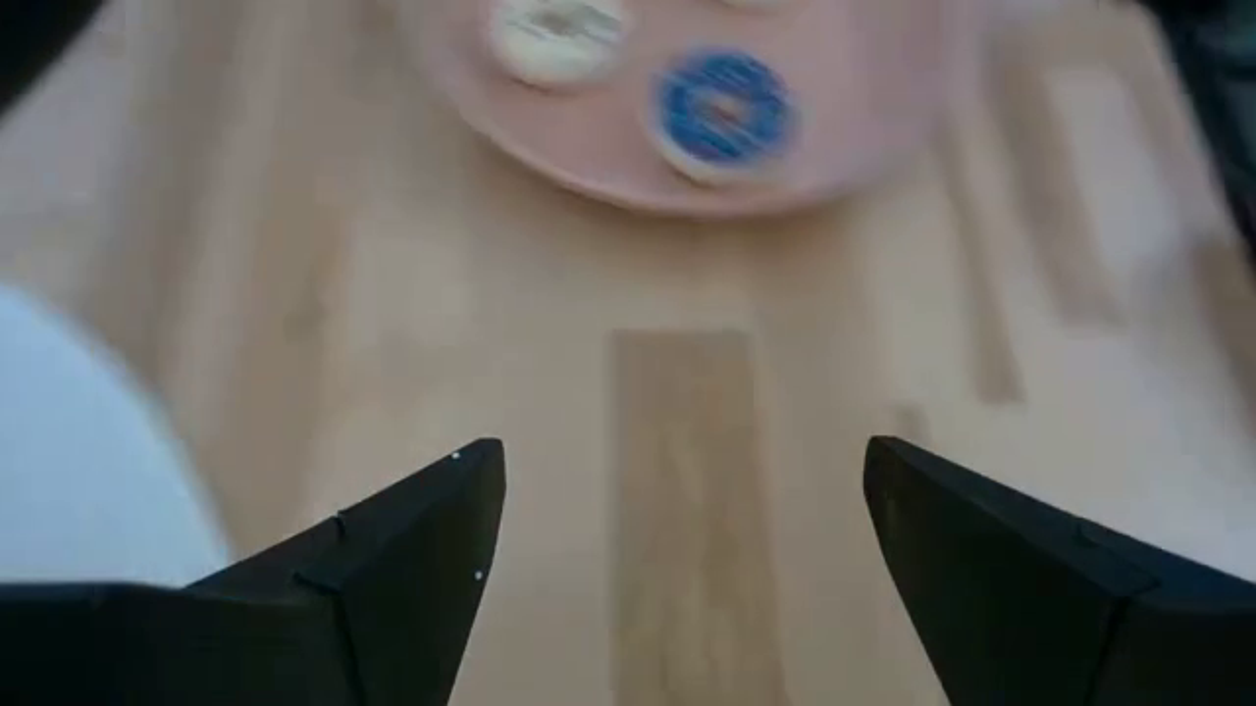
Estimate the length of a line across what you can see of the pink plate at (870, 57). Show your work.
True size: about 15.8 cm
Edge pixels: (458, 108), (939, 108)
Apparent size = 939 - 458 = 481 px
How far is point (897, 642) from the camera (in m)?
0.17
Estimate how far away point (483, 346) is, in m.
0.20
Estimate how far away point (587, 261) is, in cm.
21.1
